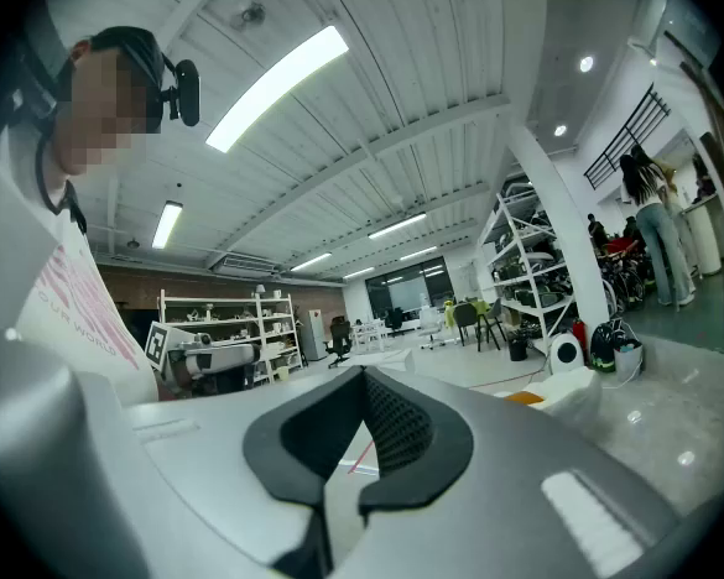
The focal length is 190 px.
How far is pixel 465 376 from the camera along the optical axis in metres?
2.09

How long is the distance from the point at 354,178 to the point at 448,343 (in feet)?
12.29

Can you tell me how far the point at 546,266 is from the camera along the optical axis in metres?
1.59

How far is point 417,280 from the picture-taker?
5.05 metres

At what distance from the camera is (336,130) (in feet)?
5.12

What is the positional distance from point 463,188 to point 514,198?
66.49 inches

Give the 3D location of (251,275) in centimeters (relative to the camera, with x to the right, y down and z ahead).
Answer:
(-286.2, -33.7, 454.2)

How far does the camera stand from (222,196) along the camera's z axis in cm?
202.7

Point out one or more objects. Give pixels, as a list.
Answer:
- seat (595, 391)

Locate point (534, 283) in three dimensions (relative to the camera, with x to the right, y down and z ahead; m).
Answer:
(1.791, -0.028, 1.555)

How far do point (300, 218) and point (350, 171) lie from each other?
1494 millimetres

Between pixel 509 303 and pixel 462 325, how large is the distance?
0.93 m

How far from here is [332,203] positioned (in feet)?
9.48

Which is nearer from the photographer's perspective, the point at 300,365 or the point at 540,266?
the point at 540,266

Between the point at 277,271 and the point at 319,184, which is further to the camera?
the point at 277,271

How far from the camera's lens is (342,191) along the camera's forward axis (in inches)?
103.33

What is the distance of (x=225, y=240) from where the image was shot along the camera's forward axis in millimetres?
3107

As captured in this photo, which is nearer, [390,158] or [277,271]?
[390,158]
